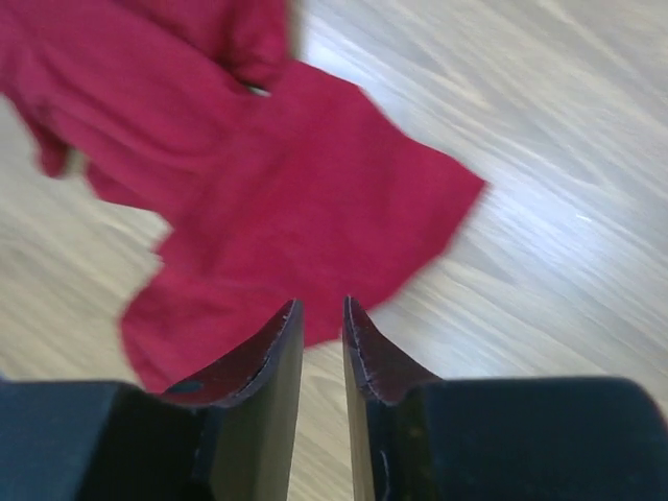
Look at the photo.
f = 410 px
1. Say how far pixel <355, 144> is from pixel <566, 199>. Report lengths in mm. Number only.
124
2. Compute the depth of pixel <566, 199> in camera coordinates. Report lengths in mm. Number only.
233
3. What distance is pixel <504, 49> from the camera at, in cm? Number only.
22
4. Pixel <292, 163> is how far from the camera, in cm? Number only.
25
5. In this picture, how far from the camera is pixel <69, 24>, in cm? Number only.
26
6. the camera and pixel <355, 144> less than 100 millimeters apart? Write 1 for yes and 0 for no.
0
